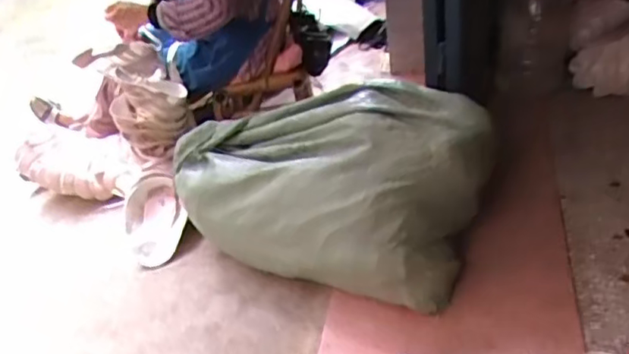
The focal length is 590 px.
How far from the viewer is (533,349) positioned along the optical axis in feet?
3.636

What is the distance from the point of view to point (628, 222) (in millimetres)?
1345

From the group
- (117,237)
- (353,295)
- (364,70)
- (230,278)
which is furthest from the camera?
(364,70)

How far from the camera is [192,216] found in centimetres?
140.4

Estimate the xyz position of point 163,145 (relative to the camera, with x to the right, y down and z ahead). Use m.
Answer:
(-0.433, -0.090, 1.722)

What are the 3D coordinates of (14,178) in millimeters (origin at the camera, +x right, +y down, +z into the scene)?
(-1085, 4, 2194)

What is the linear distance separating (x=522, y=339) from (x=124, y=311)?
0.896 meters

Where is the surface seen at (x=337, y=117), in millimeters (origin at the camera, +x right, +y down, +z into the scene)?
(49, -127, 1258)

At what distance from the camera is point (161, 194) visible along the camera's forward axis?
1.631 m

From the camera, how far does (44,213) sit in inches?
78.21

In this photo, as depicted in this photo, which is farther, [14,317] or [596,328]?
[14,317]

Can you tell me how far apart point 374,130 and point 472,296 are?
0.401 m

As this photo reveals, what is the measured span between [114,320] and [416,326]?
2.318 ft

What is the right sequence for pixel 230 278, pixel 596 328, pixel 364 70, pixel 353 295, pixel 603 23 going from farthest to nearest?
pixel 364 70, pixel 603 23, pixel 230 278, pixel 353 295, pixel 596 328

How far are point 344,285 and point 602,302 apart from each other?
0.525 metres

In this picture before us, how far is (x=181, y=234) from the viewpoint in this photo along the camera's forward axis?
5.251 ft

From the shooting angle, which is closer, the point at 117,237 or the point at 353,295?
the point at 353,295

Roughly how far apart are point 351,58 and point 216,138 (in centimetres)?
121.8

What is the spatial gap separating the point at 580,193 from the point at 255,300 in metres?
0.837

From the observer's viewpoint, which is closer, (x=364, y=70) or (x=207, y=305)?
(x=207, y=305)

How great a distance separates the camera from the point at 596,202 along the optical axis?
4.620 ft

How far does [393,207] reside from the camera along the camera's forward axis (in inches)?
44.93

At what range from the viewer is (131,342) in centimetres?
132.0
